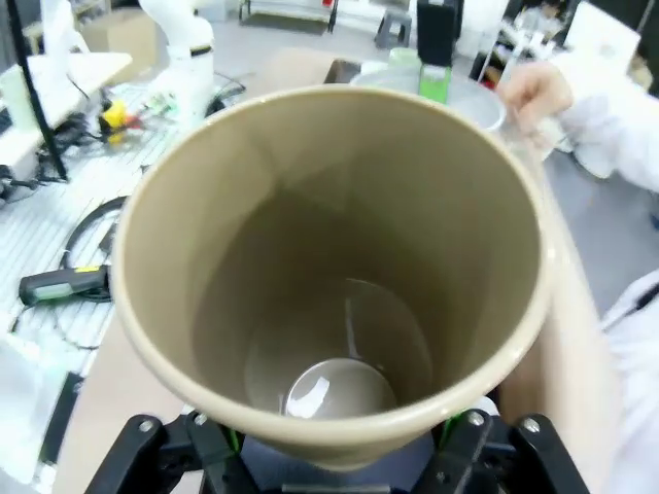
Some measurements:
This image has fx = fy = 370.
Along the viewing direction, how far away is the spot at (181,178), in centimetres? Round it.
9 cm
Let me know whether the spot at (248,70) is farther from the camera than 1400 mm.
yes
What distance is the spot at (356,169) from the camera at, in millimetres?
122 mm
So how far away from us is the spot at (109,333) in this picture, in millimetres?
365 mm
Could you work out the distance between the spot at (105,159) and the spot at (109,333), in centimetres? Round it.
56 cm
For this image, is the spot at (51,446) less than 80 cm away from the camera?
yes
